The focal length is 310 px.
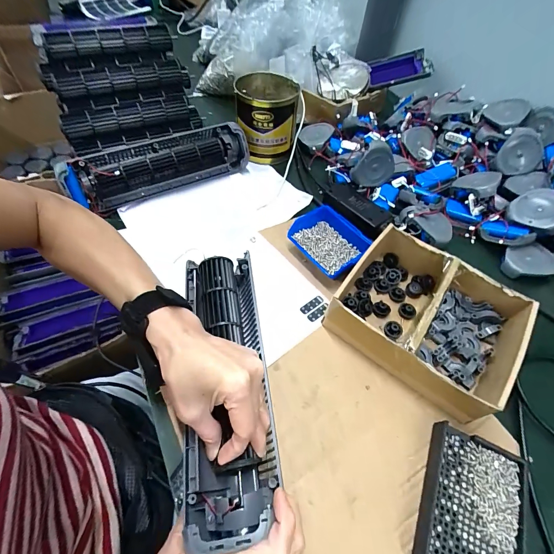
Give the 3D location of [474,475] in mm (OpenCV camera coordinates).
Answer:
(201, 202, 315)

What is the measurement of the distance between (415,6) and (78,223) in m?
0.792

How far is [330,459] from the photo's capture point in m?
0.329

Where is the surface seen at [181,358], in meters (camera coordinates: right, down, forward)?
(-0.080, 0.068, 0.257)

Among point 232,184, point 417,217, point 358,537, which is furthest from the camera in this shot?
point 232,184

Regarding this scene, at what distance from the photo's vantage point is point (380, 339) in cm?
35.0

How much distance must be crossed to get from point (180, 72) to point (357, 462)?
695 millimetres

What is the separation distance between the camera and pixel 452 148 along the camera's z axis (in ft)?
1.973

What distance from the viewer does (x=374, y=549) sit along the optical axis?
0.285 meters

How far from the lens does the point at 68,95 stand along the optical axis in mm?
534

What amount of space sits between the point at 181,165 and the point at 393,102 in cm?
52.6

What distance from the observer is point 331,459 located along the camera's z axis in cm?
33.0

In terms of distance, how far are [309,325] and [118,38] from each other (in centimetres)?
60.1

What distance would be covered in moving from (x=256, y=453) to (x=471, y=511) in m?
0.217

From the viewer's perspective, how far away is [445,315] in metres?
0.420

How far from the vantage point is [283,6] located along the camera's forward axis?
531 millimetres

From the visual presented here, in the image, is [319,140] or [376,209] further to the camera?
[319,140]

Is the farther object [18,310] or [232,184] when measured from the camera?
[18,310]

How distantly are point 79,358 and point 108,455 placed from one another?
0.251 meters

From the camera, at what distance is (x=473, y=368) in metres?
0.379

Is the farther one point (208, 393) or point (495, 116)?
point (495, 116)

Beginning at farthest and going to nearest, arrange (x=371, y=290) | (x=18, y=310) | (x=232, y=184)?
1. (x=18, y=310)
2. (x=232, y=184)
3. (x=371, y=290)

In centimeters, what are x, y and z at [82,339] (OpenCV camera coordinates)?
(-46.7, 14.9, 74.3)
